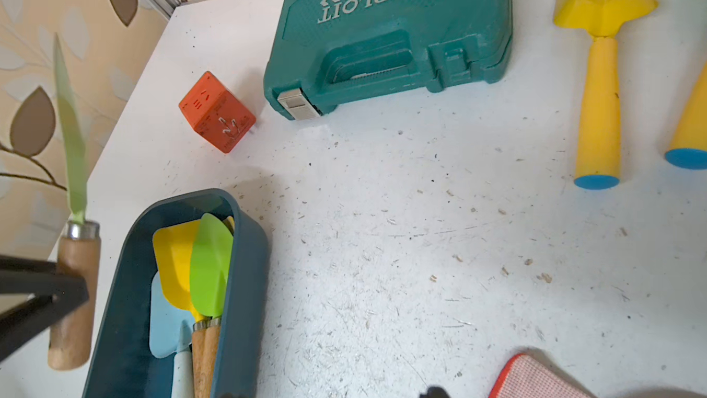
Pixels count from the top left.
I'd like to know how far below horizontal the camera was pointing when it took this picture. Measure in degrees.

56

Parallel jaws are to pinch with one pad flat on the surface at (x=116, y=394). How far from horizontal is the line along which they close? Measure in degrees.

5

